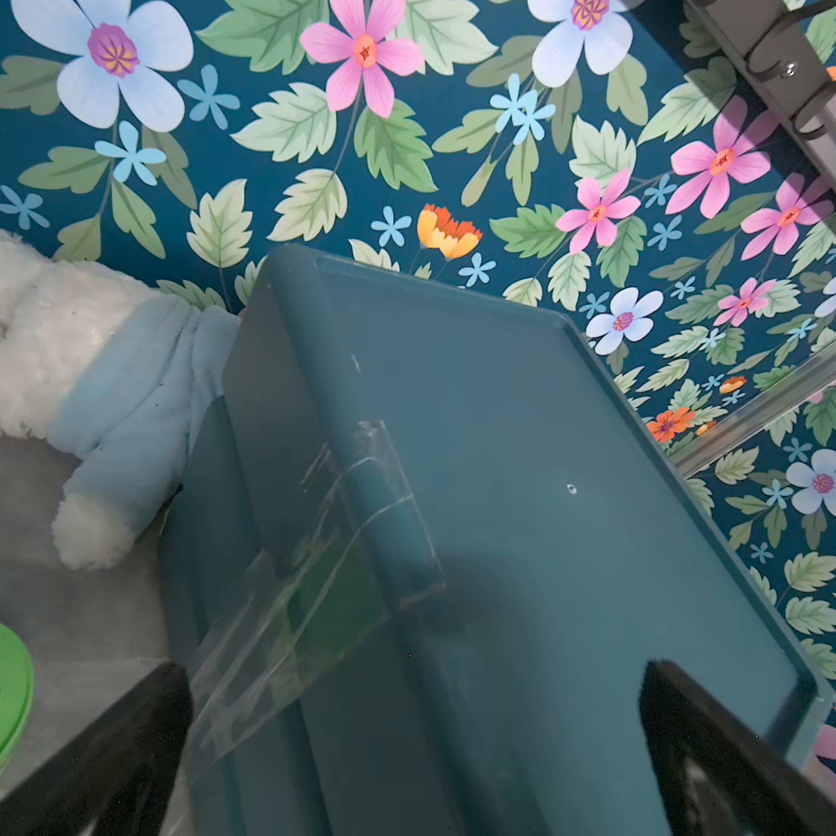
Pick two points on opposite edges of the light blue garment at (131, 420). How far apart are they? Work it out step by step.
Actual size ~ 12.6 cm
Edge pixels: (91, 497), (193, 306)
Size in the image = sqrt((193 - 91)**2 + (497 - 306)**2) = 217 px
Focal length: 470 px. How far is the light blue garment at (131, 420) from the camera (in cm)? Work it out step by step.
Depth = focal length * actual size / size in the image = 470 * 12.6 / 217 = 27.3 cm
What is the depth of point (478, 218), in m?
0.406
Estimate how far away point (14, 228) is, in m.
0.332
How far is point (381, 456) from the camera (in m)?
0.129
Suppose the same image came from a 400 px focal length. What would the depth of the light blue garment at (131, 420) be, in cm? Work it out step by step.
Depth = focal length * actual size / size in the image = 400 * 12.6 / 217 = 23.2 cm
